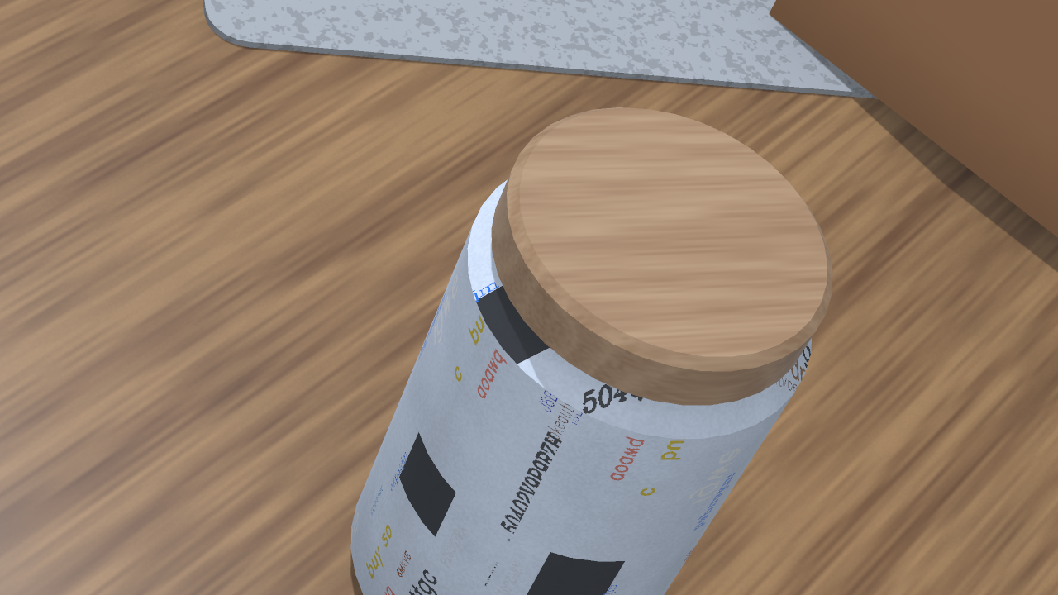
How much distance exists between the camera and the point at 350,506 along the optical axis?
509 millimetres

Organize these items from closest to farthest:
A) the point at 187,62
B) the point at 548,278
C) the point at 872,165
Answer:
1. the point at 548,278
2. the point at 187,62
3. the point at 872,165

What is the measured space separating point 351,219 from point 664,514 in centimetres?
17.2

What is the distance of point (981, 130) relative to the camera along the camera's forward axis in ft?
2.125

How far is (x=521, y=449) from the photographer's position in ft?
1.374

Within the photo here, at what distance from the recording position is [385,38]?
617 millimetres

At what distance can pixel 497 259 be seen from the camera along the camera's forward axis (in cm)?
41.1

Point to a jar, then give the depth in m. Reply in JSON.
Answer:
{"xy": [596, 366], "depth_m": 0.399}

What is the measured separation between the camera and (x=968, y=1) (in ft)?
2.062

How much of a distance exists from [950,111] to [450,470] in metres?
0.277

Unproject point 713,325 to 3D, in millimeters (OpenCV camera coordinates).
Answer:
(36, 5, 401)

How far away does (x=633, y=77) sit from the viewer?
0.641m

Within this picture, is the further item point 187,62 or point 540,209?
point 187,62

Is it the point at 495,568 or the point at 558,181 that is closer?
the point at 558,181

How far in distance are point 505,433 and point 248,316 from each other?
138 mm

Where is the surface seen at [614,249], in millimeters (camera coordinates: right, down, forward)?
(17, -9, 406)

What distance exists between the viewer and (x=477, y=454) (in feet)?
1.406
